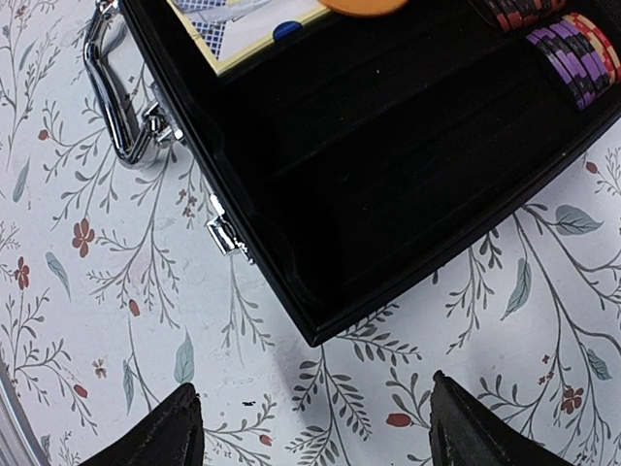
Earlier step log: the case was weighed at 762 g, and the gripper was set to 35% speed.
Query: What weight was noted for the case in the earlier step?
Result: 762 g
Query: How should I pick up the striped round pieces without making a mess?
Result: Grip them gently around their edges and lift only a few at once so they don't topple and scatter.
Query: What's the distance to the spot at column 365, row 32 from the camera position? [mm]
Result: Approx. 119 mm
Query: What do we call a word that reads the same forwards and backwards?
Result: It is called a palindrome.
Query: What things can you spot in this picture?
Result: There is an open black case with metal fittings, some striped chips, an orange rounded item and a patterned item with a yellowish edge, all on a floral surface, plus two dark gripper fingers.
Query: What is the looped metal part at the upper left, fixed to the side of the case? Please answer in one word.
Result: Handle
